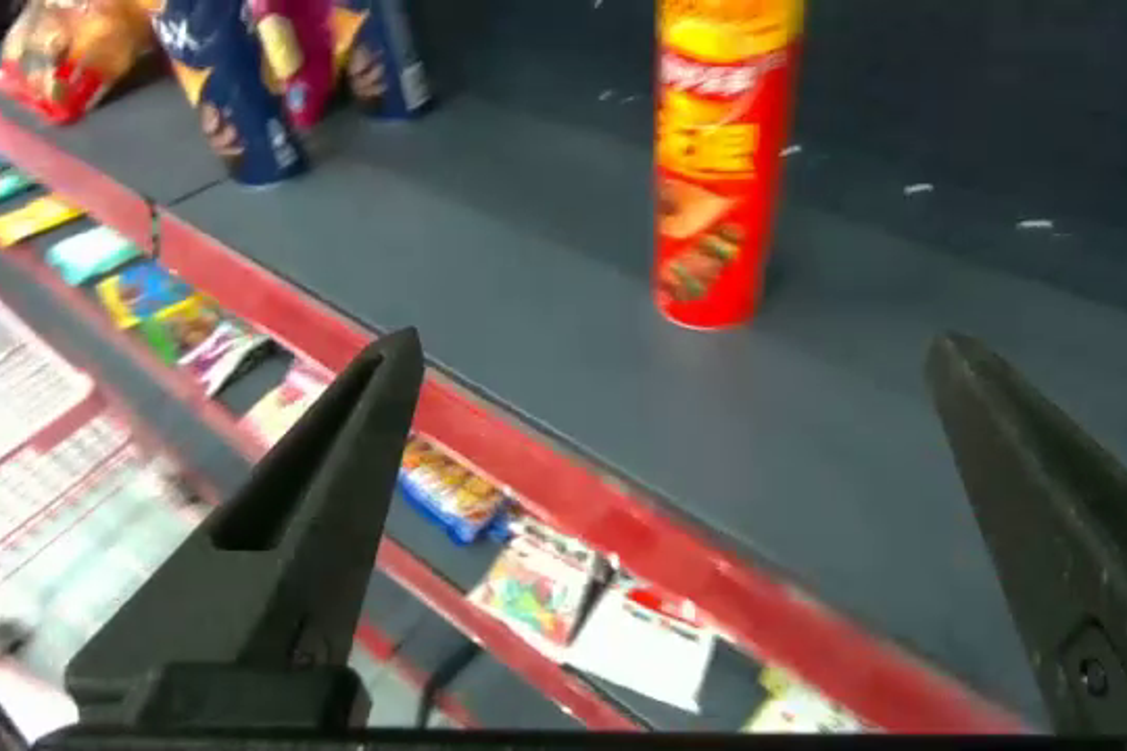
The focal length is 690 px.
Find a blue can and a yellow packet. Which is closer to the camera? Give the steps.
Blue can: pixel (232, 126), depth ≈ 51.8 cm
Yellow packet: pixel (46, 211), depth ≈ 126.2 cm
Comparison: 51.8 < 126.2
Closer to the camera: blue can
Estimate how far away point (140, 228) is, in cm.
55.9
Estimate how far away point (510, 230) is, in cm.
50.9
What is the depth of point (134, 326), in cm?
103.3
